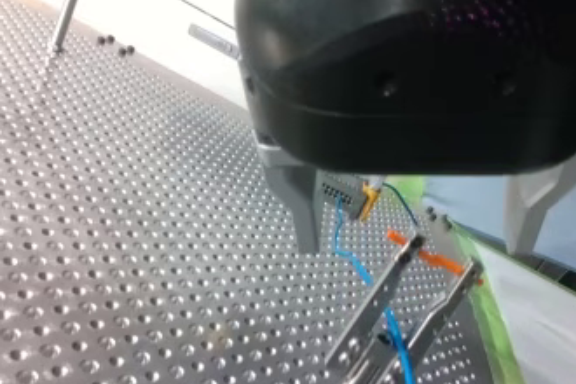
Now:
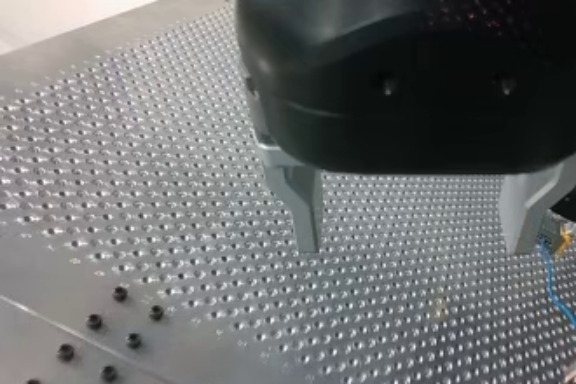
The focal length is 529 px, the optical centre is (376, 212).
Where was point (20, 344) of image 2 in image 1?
out of view
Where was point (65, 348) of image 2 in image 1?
out of view
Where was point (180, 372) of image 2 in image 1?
out of view
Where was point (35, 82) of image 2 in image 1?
out of view
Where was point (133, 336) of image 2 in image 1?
out of view
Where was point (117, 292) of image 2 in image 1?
out of view
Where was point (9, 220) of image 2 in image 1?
out of view
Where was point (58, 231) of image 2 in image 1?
out of view
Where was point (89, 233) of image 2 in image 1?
out of view
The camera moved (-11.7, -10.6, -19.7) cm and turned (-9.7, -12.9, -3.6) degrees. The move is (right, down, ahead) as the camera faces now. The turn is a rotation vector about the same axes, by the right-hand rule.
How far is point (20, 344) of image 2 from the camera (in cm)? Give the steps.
In image 1: out of view, so can't triangulate
Estimated depth ≈ 34.0 cm
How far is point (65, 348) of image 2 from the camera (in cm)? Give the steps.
In image 1: out of view, so can't triangulate
Estimated depth ≈ 34.9 cm
